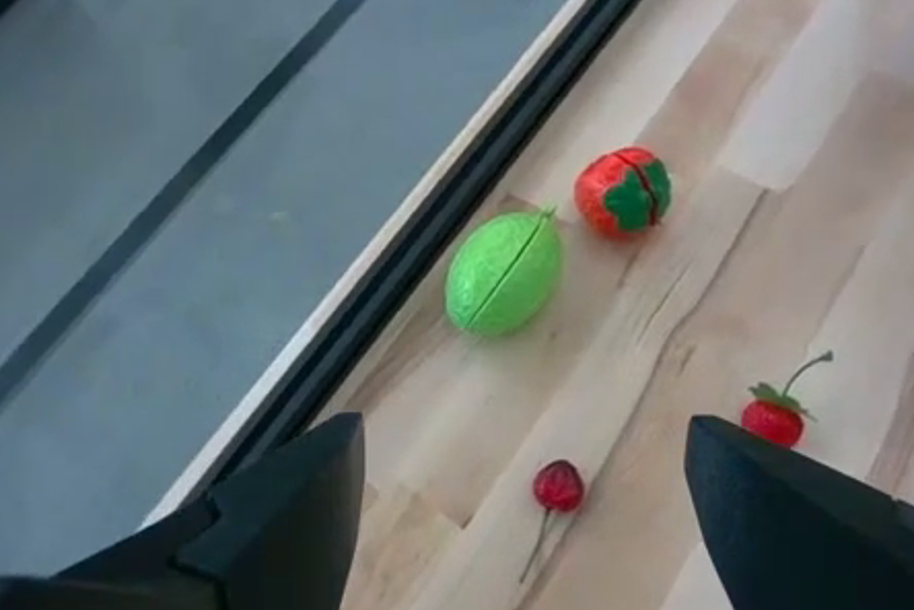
Aligning the TCP with the small strawberry at [772, 417] requires a shift to the right.
From the end effector fingertips to the green fruit at [505, 275] it is 0.21 metres.
Measured at the fingertips, my distance to the cherry at [558, 487] is 0.19 metres.
The axial distance from the jaws to the small strawberry at [772, 417] is 0.16 metres.
